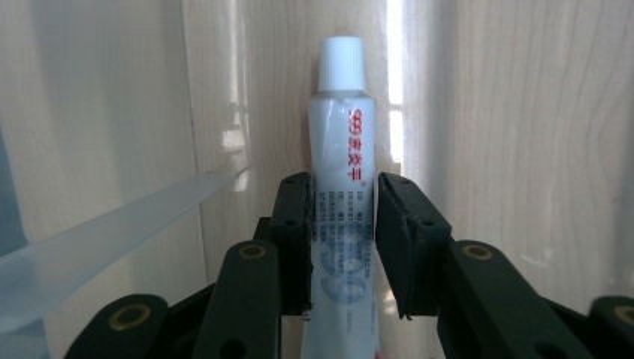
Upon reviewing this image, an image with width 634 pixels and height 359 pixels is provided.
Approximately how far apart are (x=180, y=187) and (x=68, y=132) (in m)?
0.046

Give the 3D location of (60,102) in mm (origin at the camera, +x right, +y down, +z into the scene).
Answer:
(-95, -28, 120)

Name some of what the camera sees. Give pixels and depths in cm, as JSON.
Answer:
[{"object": "small white tube", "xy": [341, 159], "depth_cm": 8.8}]

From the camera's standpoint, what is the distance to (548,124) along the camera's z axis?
4.73 inches

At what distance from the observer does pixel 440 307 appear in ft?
0.242

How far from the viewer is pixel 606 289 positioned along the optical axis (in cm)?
13.3

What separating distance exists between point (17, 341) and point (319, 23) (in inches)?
7.08

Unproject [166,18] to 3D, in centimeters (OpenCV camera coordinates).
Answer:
(-5.3, -5.7, 11.4)

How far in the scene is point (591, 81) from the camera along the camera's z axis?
117 mm

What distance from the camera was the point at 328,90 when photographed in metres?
0.088

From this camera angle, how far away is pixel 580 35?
0.375 feet

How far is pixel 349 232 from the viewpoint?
0.090 m

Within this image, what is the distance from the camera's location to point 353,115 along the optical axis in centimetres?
8.6

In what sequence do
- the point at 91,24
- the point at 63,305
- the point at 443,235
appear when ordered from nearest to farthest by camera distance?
the point at 443,235 < the point at 91,24 < the point at 63,305

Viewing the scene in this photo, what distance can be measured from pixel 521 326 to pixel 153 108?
0.413ft

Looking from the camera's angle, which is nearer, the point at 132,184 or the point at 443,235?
the point at 443,235

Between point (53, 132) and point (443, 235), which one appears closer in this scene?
point (443, 235)

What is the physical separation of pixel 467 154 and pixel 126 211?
0.436 feet
